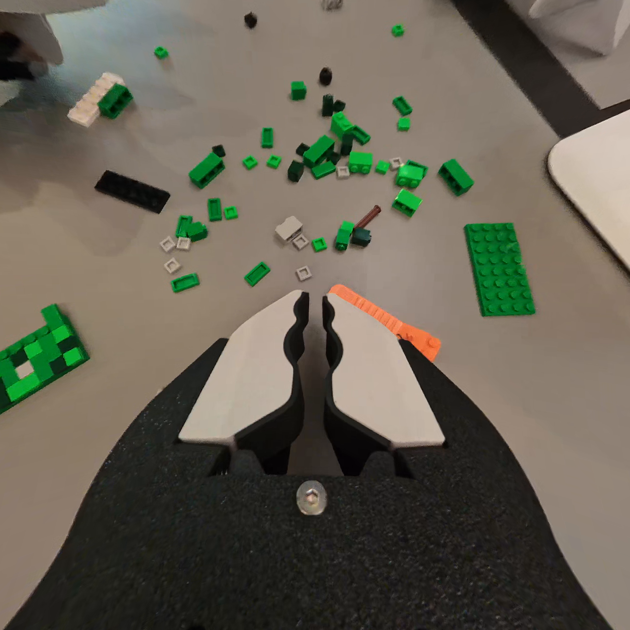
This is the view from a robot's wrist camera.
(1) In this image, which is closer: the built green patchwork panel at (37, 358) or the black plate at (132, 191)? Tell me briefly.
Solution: Should be the built green patchwork panel.
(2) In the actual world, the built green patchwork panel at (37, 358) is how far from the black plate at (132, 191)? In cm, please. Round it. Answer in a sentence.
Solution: That's roughly 12 cm.
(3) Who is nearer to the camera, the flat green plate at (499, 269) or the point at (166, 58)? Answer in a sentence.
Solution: The flat green plate at (499, 269) is nearer the lens.
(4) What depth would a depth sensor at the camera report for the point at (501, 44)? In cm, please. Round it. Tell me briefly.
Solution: 22 cm.
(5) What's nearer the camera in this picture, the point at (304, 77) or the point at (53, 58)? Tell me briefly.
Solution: Looks like the point at (53, 58).
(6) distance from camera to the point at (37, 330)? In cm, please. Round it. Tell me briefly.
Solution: 16 cm from the camera.
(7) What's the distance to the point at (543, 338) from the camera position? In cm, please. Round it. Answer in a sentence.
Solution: The point at (543, 338) sits about 16 cm away.
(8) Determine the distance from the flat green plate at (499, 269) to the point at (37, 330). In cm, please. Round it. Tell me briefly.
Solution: roughly 29 cm
